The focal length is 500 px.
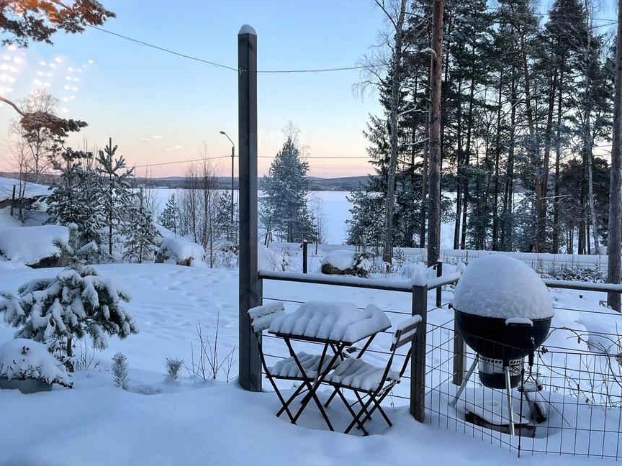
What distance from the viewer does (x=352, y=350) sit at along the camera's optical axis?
8.94ft

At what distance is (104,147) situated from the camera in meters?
11.6

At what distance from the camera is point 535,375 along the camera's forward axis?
313 centimetres

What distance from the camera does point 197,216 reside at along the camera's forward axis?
24266 mm

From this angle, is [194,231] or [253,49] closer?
[253,49]

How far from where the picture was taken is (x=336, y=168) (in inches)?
952

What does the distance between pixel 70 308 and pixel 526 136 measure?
15.7m

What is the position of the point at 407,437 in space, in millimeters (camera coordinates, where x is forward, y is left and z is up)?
(2360, -461, -981)

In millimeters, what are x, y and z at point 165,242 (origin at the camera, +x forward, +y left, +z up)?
(11035, 3186, -218)

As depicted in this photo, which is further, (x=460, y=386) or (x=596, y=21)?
(x=596, y=21)

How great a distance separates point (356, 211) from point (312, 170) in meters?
9.11

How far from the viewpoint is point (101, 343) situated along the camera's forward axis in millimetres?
3358

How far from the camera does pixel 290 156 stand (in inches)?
1013

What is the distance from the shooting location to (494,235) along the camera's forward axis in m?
17.8

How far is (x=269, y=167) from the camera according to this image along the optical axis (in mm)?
26387

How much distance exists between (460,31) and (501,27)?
81.6 inches

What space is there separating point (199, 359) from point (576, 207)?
15.9 m

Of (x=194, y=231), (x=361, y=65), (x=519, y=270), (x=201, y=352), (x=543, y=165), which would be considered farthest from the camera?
(x=194, y=231)

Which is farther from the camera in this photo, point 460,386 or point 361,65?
point 361,65

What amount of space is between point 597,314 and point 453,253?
8158 mm

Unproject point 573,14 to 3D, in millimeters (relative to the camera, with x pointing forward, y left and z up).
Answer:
(13466, -7162, 5975)

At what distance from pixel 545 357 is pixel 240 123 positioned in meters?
3.83

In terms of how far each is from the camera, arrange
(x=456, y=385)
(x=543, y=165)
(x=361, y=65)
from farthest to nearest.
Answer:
(x=543, y=165), (x=361, y=65), (x=456, y=385)
